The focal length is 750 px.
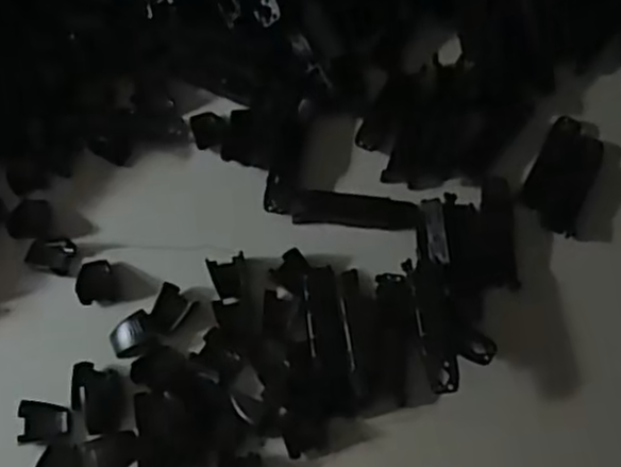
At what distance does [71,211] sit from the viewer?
395 millimetres

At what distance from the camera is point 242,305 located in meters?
0.372

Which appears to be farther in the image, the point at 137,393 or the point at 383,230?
the point at 383,230

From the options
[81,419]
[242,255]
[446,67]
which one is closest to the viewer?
[81,419]

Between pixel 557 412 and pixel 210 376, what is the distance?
0.165 m

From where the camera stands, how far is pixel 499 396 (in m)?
0.355

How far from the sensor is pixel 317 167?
0.410 metres

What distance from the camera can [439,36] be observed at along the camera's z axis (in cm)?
44.6

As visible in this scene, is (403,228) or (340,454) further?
(403,228)

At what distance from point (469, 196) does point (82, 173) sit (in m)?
0.210

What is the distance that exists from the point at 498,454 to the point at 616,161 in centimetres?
18.1

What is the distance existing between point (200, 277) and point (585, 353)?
0.639ft

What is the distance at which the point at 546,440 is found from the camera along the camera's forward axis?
0.349m

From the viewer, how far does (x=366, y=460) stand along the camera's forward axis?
344mm

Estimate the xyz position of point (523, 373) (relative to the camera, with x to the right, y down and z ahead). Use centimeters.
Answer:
(10.2, 6.7, 36.2)

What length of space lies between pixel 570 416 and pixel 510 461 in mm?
39

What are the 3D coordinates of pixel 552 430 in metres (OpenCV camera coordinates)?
(0.112, 0.092, 0.352)

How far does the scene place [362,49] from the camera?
1.432 feet

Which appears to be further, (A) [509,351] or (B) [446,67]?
(B) [446,67]

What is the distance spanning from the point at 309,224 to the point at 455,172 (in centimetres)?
8.6

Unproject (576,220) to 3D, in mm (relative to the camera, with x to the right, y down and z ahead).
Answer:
(140, -7, 399)

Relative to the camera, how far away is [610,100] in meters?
0.440

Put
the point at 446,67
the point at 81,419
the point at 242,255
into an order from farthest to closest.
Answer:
the point at 446,67, the point at 242,255, the point at 81,419
